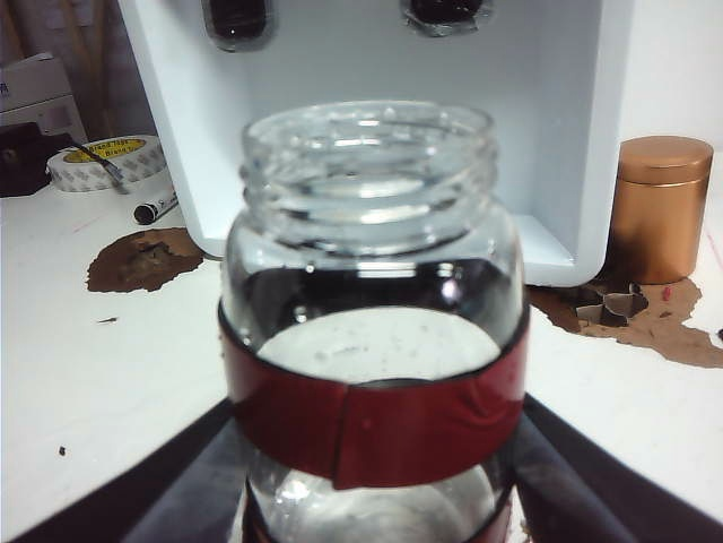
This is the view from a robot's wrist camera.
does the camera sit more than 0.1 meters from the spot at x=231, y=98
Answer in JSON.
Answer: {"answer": true}
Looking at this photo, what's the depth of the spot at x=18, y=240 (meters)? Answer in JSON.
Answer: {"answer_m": 0.44}
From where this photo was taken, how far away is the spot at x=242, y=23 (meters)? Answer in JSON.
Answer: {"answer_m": 0.25}
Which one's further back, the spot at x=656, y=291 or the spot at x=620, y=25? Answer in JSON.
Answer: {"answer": "spot at x=656, y=291"}
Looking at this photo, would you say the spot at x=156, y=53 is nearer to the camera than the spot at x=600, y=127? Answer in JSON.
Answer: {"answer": false}
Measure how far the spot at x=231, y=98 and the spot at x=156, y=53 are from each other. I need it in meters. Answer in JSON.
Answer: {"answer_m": 0.05}
